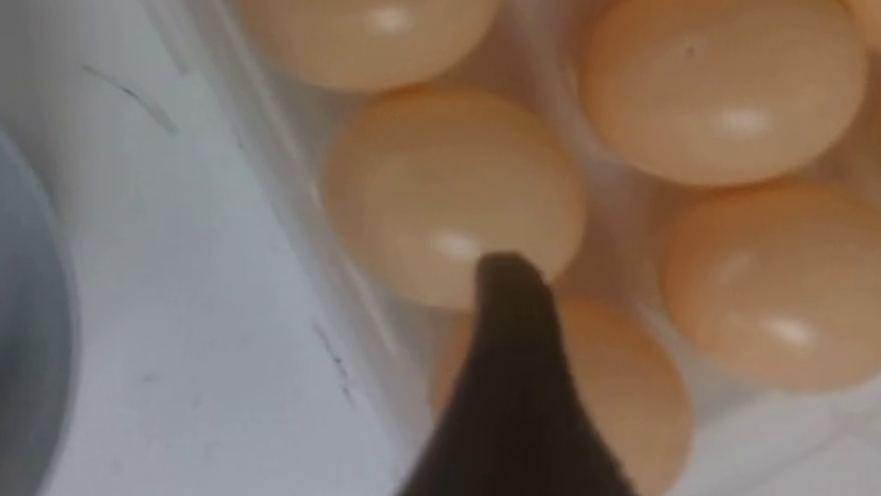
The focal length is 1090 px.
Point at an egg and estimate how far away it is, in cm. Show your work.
Position in the image: (443, 175)
Edge pixels: (340, 235), (564, 152)
Size in pixels = √((564 - 340)² + (235 - 152)²) = 239 px
Real size ≈ 4.7 cm
Distance = focal length · real size / size in pixels = 1090 · 4.7 / 239 = 21.4 cm
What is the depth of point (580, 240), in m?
0.219
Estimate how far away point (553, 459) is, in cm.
7.4
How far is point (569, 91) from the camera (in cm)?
23.7
